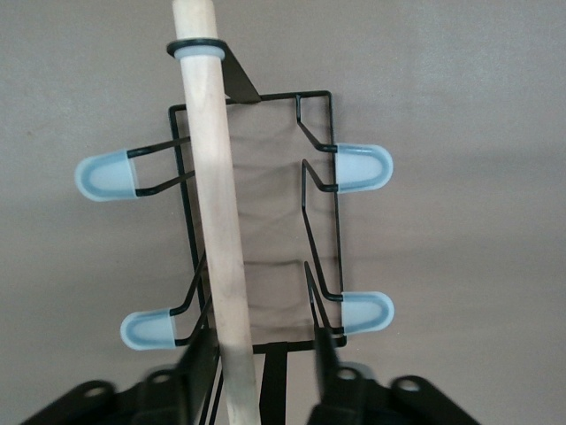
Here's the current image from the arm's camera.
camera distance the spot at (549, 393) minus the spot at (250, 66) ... 6.5 cm.
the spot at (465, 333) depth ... 32.4 cm.
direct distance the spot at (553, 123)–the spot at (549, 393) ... 26.2 cm.
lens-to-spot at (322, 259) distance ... 30.9 cm.
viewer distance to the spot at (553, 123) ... 28.0 cm.
